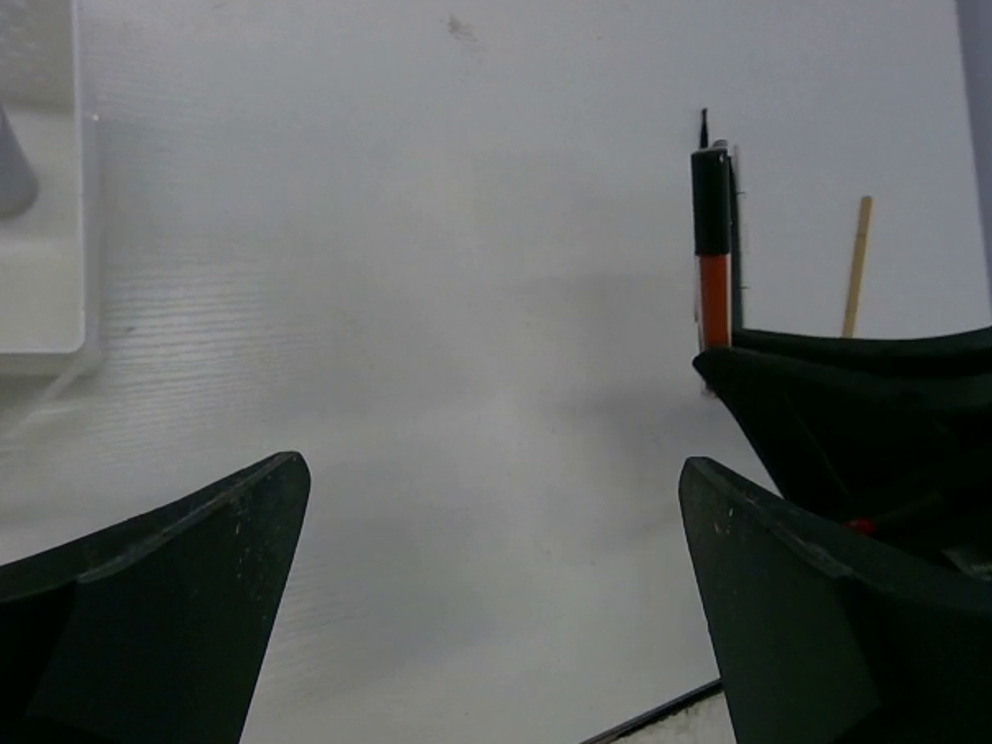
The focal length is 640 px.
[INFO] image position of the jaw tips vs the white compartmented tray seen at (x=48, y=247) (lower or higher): lower
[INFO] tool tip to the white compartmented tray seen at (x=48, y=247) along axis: 13.4cm
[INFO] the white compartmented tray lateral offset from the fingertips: 19.2cm left
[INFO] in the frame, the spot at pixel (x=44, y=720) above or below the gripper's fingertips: below
